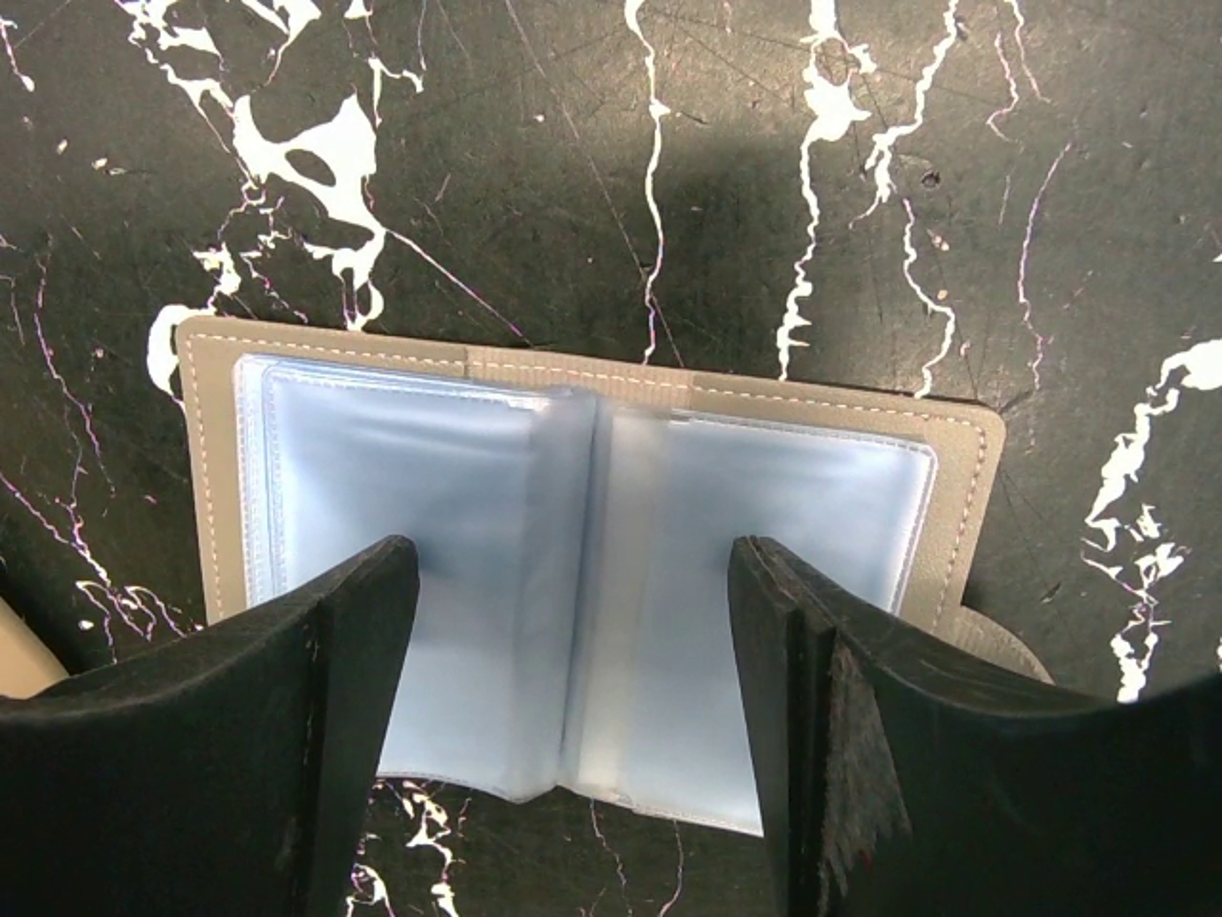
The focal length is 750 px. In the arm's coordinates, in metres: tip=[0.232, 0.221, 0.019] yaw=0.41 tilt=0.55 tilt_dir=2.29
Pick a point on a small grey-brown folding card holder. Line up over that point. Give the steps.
Small grey-brown folding card holder: at (575, 495)
Going straight down, the gripper lands at: (576, 539)
Offset right in the image ~ 0.000 m
Offset up in the image ~ 0.010 m
Image right, in the arm's axes = (cos(yaw), sin(yaw)) = (cos(0.41), sin(0.41)) = (0.917, 0.399)
Image up, in the arm's axes = (-sin(yaw), cos(yaw)) = (-0.399, 0.917)
Move = offset right * image right + offset up * image up = 0.000 * (0.917, 0.399) + 0.010 * (-0.399, 0.917) = (-0.004, 0.009) m
New position = tip + move = (0.232, 0.221) + (-0.004, 0.009) = (0.228, 0.230) m
Length of the move = sqrt((-0.004)**2 + 0.009**2) = 0.010 m
Already lined up (within 0.02 m)? 0.010 < 0.02, so yes
